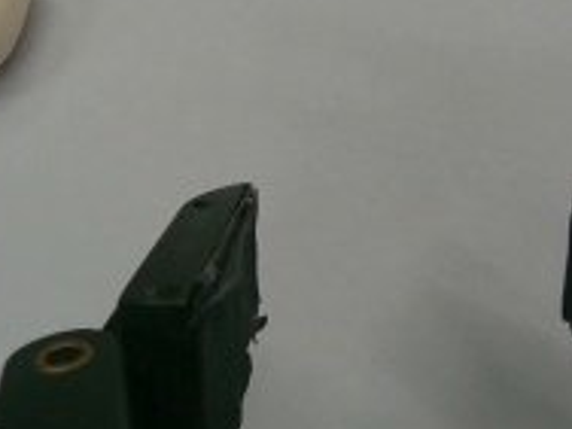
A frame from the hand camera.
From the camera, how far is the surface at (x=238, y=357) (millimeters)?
85 millimeters.
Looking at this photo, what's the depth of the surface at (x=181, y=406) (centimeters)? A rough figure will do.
7 centimeters.
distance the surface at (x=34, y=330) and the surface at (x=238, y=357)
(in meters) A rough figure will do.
0.08 meters.
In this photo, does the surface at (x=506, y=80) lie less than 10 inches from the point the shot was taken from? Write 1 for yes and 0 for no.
1
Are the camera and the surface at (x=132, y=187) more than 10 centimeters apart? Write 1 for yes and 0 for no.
1
